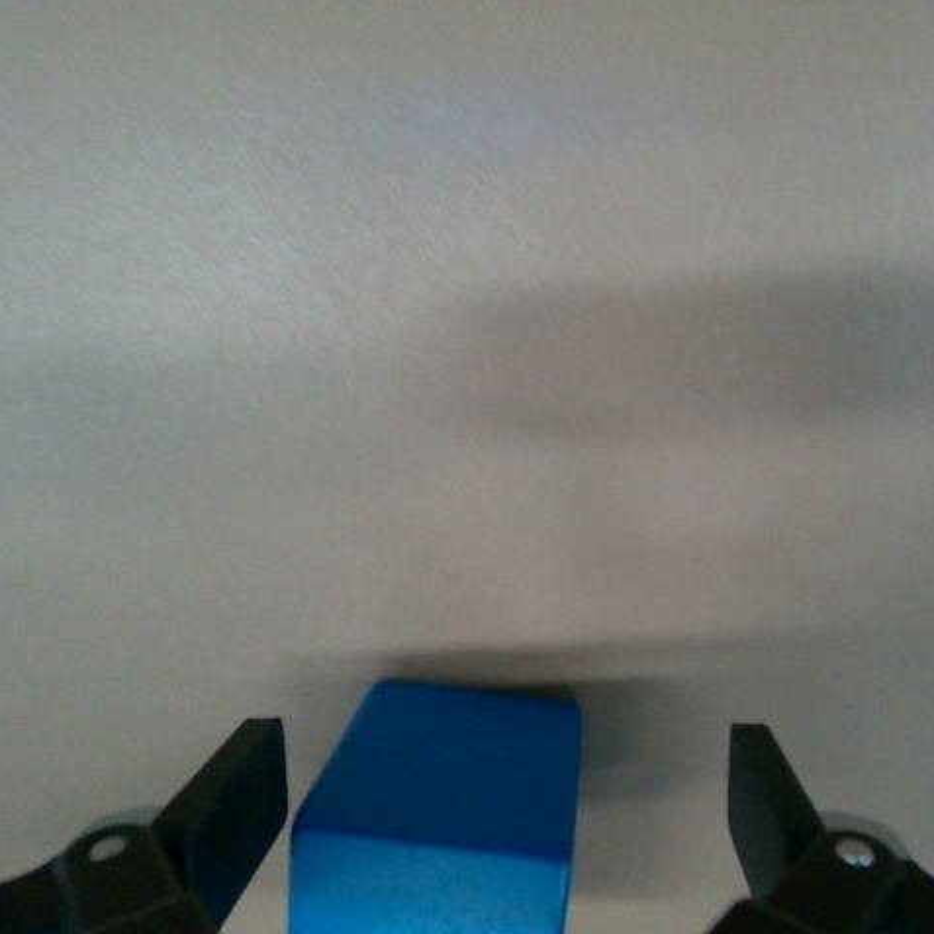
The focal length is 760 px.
Left/right offset of the blue block with respect to the end effector? No need to be exact.
Answer:
Close to 1 centimeter left.
